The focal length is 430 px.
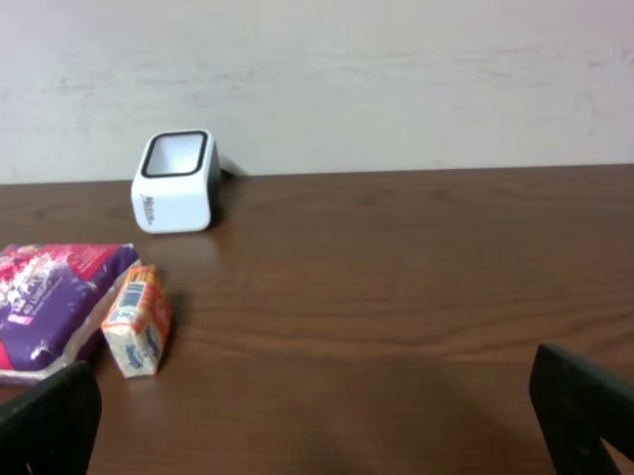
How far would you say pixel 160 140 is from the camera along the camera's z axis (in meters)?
0.52

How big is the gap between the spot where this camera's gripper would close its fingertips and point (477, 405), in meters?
0.22

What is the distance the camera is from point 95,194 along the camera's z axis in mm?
608

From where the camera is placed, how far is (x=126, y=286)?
1.053 feet

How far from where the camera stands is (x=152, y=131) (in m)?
0.60

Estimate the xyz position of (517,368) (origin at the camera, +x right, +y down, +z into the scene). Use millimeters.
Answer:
(138, 91, 300)

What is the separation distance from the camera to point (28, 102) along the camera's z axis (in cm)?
59.7

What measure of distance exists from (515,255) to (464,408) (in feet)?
0.63

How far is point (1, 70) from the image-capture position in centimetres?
57.6

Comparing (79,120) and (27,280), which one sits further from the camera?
(79,120)

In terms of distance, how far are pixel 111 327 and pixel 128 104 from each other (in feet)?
1.33

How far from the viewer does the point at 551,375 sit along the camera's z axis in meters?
0.09

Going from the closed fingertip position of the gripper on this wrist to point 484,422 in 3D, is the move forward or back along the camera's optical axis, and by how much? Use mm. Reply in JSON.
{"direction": "forward", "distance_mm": 171}

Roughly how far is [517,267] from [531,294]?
4.0 centimetres

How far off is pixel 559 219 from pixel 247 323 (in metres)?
0.35

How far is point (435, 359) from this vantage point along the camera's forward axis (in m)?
0.31

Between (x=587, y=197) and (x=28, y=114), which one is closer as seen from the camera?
(x=587, y=197)

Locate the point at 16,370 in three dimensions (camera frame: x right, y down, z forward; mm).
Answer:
(-204, 90, 283)

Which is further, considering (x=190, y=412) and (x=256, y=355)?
(x=256, y=355)

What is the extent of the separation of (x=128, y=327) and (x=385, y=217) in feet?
1.00

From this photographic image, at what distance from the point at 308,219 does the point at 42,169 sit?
0.45m

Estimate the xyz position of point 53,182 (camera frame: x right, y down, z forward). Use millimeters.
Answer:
(-417, -87, 661)

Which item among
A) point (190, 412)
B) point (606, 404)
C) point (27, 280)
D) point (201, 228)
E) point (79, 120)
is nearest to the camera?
point (606, 404)

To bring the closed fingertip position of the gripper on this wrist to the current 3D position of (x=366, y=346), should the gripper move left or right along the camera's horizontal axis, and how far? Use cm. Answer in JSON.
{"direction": "right", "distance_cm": 4.1}

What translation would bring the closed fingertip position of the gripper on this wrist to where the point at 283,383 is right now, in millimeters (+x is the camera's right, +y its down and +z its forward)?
(-21, 69, 207)

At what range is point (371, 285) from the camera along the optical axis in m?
0.39

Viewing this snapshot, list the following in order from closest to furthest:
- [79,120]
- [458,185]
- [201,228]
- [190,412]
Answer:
[190,412] < [201,228] < [458,185] < [79,120]
